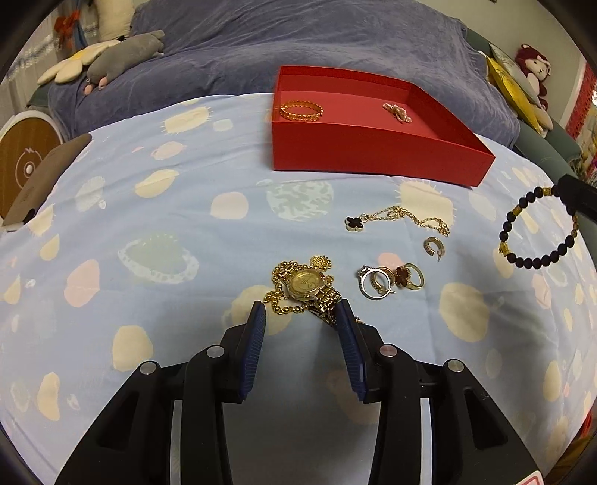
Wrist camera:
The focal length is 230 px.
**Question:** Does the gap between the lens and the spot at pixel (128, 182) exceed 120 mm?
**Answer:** Yes

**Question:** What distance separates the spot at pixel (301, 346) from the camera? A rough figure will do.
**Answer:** 119 mm

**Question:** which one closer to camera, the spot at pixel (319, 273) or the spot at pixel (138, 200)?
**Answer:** The spot at pixel (319, 273)

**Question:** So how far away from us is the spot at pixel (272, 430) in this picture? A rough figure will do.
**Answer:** 92 mm

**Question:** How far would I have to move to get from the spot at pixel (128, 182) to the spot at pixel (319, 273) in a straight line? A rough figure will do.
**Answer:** 207 mm

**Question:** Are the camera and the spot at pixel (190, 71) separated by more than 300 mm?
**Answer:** Yes

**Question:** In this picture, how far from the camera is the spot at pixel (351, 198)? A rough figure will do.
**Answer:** 181 mm

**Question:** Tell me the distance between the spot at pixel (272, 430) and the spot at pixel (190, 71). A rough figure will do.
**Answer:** 896 mm

